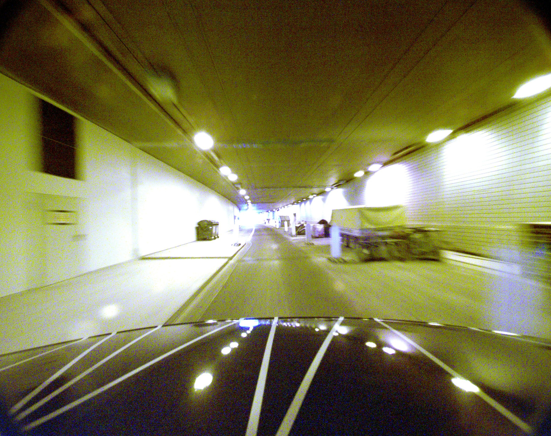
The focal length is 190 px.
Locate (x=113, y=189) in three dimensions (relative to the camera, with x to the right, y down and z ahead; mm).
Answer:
(-5298, -1005, 6281)

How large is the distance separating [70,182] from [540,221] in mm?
11800

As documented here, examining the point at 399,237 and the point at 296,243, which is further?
the point at 296,243

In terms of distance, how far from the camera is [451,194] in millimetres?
7076

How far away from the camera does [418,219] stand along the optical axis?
868 centimetres

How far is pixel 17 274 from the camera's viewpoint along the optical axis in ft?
12.7

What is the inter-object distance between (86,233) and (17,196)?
1.68 m

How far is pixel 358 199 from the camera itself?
47.3ft

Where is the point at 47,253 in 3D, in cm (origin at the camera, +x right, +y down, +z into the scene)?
(-517, 76, 437)

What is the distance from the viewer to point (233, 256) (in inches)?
329

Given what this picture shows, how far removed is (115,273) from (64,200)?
236 cm

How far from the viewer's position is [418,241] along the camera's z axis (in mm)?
6410

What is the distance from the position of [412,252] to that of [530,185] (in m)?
3.15

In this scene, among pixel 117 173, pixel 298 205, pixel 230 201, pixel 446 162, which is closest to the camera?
pixel 117 173

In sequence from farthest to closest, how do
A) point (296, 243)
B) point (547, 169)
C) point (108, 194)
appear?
point (296, 243)
point (108, 194)
point (547, 169)

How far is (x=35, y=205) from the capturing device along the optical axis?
416 centimetres

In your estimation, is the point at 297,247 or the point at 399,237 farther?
the point at 297,247

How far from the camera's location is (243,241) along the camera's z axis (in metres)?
14.1

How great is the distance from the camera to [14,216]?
12.6 ft

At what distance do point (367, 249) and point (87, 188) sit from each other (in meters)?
8.43

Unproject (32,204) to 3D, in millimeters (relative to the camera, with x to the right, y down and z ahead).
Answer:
(-5192, -331, 4111)

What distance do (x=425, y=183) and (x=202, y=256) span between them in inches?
397

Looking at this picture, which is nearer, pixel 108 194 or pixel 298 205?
pixel 108 194
